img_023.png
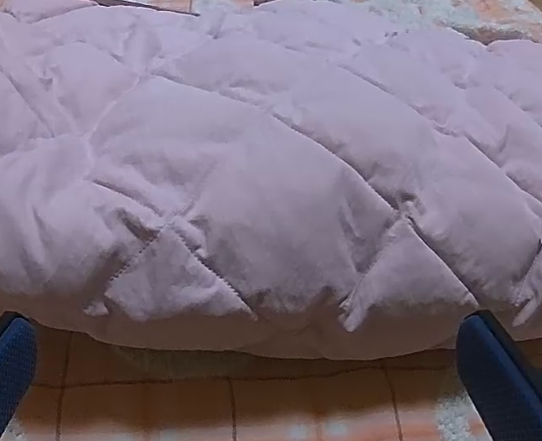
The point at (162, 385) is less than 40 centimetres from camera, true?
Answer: Yes.
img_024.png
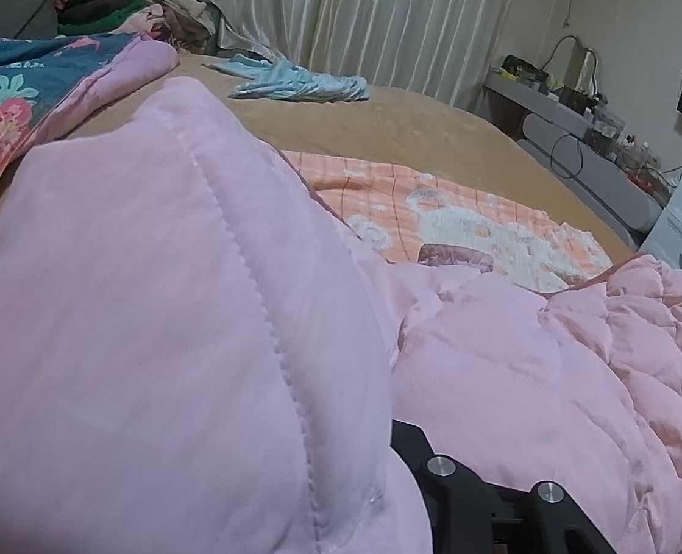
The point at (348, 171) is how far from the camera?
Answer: 60.1 centimetres.
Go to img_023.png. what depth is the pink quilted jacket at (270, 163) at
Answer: 22.4 centimetres.
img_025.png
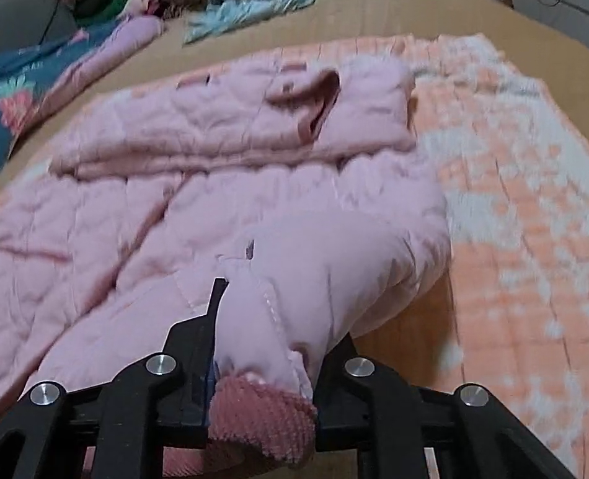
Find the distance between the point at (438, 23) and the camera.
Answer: 77.4 centimetres.
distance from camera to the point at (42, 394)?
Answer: 6.1 centimetres.
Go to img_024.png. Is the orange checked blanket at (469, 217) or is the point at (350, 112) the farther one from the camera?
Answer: The point at (350, 112).
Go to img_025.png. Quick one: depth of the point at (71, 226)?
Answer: 37.6 centimetres.
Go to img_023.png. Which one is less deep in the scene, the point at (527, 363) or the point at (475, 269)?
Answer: The point at (527, 363).
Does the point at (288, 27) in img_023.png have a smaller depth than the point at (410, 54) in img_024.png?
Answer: Yes.
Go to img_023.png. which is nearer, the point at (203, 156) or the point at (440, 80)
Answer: The point at (203, 156).
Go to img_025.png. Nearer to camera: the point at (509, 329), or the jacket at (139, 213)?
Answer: The point at (509, 329).
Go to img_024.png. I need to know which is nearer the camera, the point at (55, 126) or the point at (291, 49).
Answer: The point at (55, 126).
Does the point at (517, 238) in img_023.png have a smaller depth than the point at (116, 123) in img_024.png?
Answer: Yes.
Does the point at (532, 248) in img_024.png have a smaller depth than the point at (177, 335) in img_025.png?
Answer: No.
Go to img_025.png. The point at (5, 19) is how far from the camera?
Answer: 130.9 centimetres.
